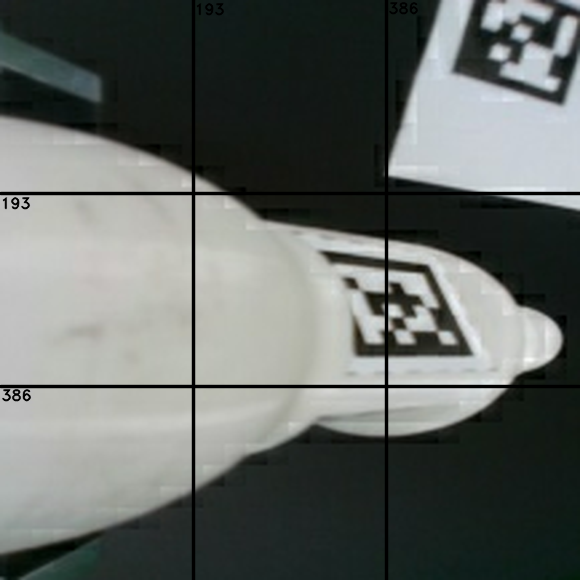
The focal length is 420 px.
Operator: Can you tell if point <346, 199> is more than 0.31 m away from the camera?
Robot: no
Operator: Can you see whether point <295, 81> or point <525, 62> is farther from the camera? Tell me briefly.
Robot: Point <525, 62> is the farther one.
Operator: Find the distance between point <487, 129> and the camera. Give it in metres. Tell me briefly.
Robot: 0.217 m from the camera.
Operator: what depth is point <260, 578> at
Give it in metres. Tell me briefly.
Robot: I'd say 0.210 m.
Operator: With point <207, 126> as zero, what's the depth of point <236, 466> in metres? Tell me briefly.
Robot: Estimated 0.027 m.
